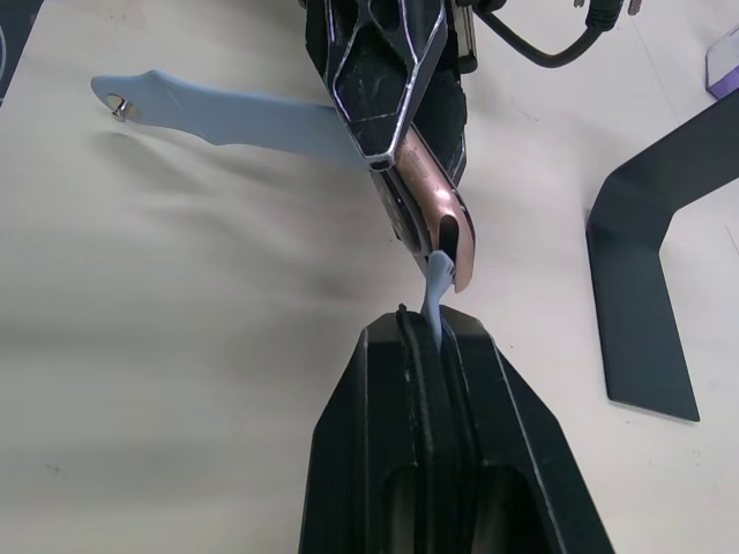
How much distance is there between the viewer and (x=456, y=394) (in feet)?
0.218

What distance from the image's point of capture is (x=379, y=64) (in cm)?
8.2

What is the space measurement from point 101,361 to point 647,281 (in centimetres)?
25.0

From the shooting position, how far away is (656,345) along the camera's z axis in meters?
0.223

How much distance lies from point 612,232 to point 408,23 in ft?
0.682

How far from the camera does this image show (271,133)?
0.381 feet

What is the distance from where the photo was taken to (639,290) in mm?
235

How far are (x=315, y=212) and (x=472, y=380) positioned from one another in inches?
4.24

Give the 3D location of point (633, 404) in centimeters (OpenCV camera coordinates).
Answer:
(11.5, 5.7, 19.9)

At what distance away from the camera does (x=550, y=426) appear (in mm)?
64

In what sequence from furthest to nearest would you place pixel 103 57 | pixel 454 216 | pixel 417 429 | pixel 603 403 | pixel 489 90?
1. pixel 489 90
2. pixel 603 403
3. pixel 103 57
4. pixel 454 216
5. pixel 417 429

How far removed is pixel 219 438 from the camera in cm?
12.1

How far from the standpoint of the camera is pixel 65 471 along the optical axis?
0.344 ft

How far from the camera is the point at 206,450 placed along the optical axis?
4.67 inches

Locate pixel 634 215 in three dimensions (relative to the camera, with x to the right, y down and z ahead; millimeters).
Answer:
(143, -33, 246)

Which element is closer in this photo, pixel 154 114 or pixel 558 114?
pixel 154 114

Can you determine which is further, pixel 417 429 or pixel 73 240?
pixel 73 240

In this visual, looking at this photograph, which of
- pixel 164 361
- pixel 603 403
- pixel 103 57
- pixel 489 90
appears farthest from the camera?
pixel 489 90

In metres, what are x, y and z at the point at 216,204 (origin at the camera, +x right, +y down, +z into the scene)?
(-0.051, -0.023, 0.149)

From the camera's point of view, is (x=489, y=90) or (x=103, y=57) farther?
(x=489, y=90)

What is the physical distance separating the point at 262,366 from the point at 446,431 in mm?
84

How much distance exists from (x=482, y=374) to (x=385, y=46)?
5.9 centimetres

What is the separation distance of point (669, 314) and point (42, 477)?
0.884 ft
